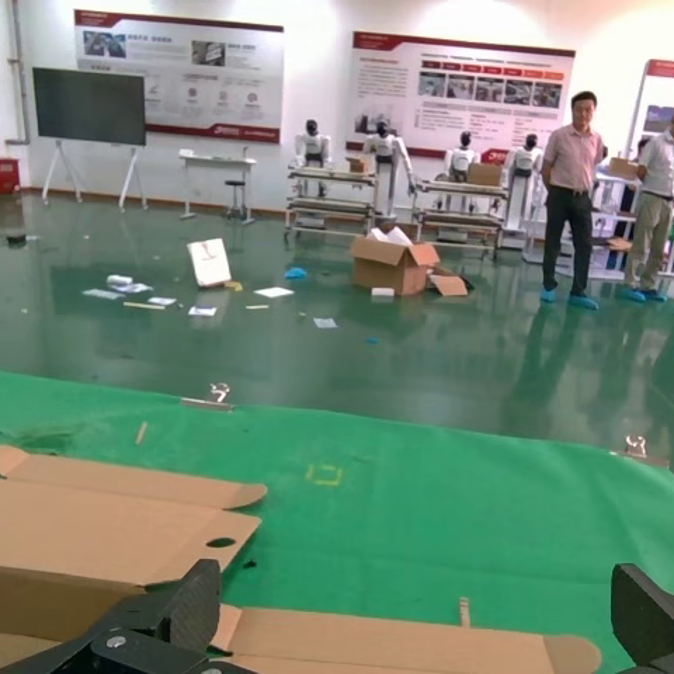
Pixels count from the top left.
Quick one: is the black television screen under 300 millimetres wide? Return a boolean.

false

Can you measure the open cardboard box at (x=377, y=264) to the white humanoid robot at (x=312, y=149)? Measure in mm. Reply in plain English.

Looks like 2448 millimetres.

